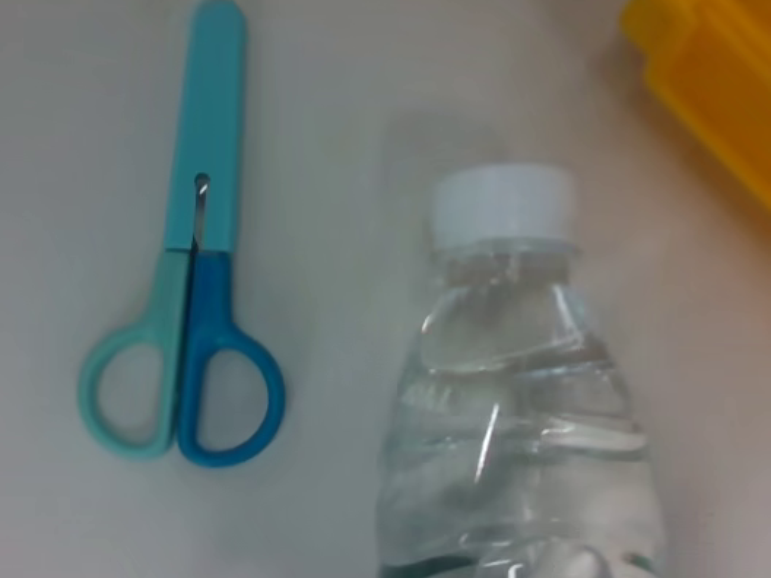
The white cap seen at <510, 200> appears at a camera distance of 20 cm.
Tip to tip, the white cap seen at <510, 200> measures about 3 cm.
In this image, the depth of the bottle seen at <519, 510> is roughly 18 cm.
